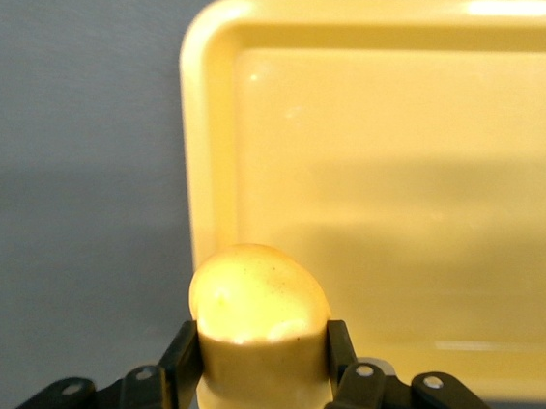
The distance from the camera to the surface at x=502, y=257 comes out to 10.0 in.
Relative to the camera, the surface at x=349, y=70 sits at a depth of 9.1 in.
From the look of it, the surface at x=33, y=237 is 11.1 in from the camera.
